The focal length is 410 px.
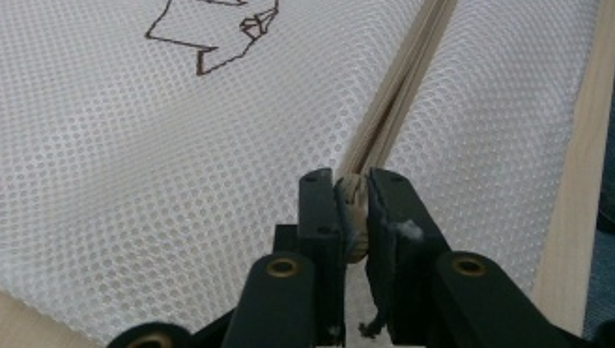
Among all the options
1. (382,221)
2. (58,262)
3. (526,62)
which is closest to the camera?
(382,221)

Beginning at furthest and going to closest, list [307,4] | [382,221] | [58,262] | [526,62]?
1. [307,4]
2. [526,62]
3. [58,262]
4. [382,221]

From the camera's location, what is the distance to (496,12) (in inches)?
7.57

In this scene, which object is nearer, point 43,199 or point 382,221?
point 382,221

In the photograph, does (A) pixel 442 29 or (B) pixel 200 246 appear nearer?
(B) pixel 200 246

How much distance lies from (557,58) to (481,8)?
0.04 m

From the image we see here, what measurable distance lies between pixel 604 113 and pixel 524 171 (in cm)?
5.5

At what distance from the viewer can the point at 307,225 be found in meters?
0.08

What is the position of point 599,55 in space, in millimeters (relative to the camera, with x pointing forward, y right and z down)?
(191, 141, -57)

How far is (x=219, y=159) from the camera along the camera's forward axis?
0.17 metres

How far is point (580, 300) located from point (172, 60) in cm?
19.8

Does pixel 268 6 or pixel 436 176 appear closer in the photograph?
pixel 436 176

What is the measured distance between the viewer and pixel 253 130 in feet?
0.58

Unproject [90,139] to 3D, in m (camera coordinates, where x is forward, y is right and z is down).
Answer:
(0.177, -0.094, -0.015)

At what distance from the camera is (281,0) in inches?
8.44

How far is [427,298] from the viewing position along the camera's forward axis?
77 mm

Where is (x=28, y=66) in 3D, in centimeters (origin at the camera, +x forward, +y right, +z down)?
(19.8, -13.4, -5.2)

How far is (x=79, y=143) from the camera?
0.579ft

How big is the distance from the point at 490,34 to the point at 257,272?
16.8 cm

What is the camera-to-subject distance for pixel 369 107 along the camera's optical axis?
173mm

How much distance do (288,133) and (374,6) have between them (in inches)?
3.50

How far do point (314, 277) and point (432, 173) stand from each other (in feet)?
0.32

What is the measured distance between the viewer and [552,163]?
0.537 feet
